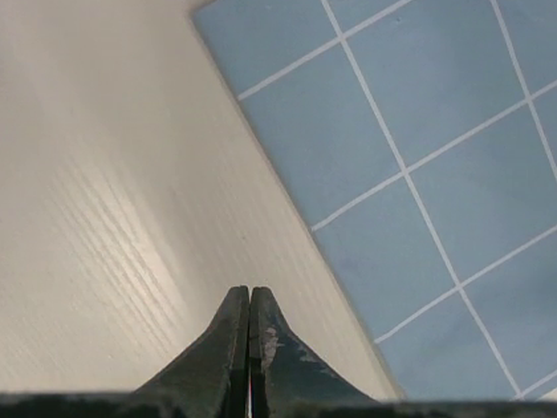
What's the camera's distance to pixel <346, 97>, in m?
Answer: Its depth is about 0.282m.
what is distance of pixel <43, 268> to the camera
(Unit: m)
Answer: I'd say 0.271m.
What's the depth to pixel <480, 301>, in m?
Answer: I'd say 0.323m.
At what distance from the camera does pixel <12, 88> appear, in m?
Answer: I'd estimate 0.250m.
